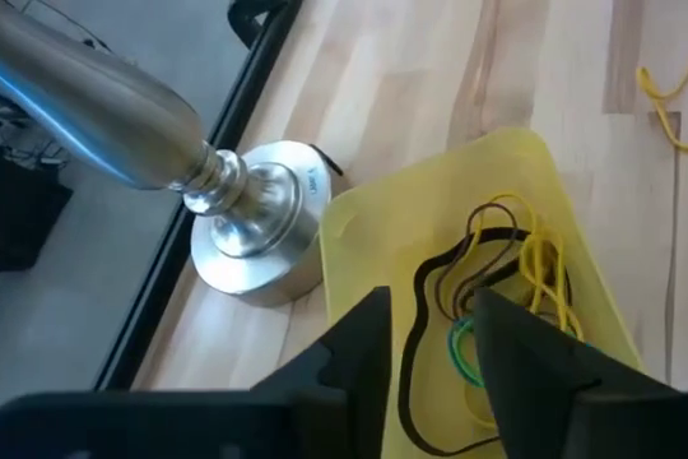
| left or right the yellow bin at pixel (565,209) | right |
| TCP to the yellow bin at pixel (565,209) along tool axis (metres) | 0.088 |
